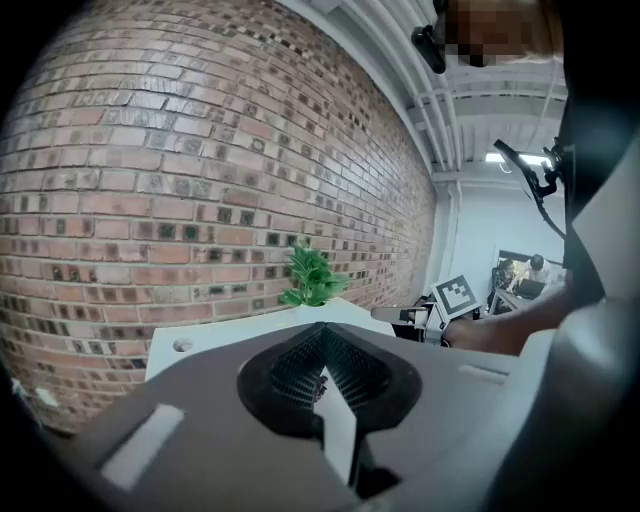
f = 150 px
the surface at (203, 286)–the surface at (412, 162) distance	2.01 metres
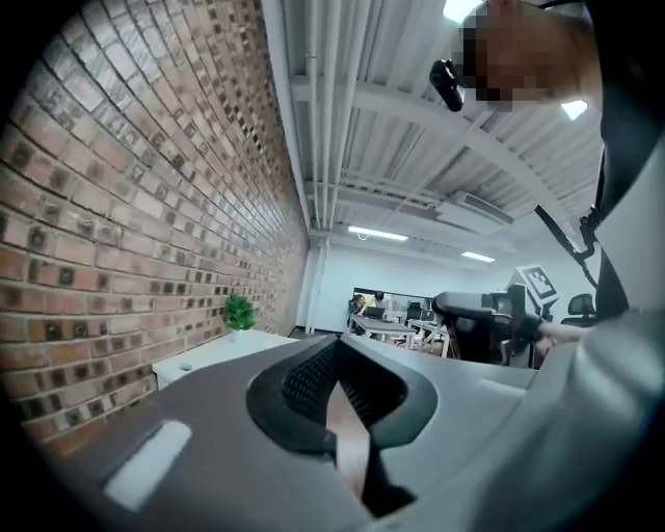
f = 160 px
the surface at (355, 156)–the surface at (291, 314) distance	3.00 metres
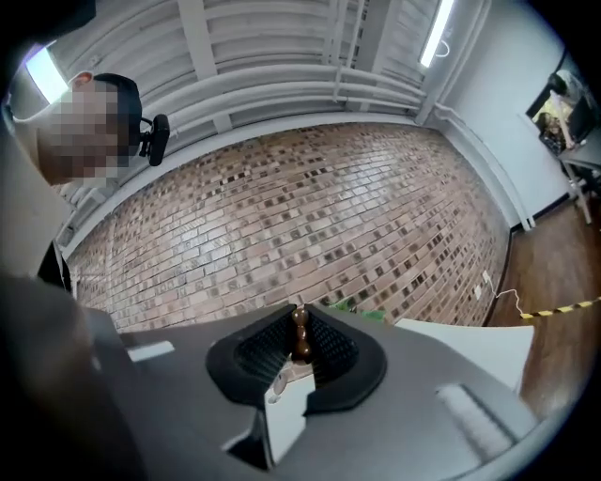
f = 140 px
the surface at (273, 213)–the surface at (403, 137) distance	1.76 metres
